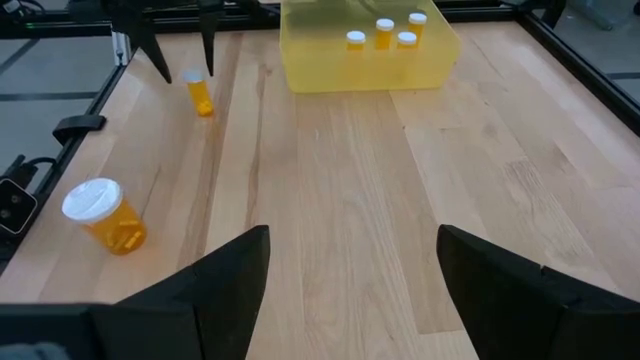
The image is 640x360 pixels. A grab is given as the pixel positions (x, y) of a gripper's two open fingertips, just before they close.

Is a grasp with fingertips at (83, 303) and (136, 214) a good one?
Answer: No

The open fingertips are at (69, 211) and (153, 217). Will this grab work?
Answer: Yes

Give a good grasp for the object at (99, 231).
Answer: [[72, 241], [142, 195]]

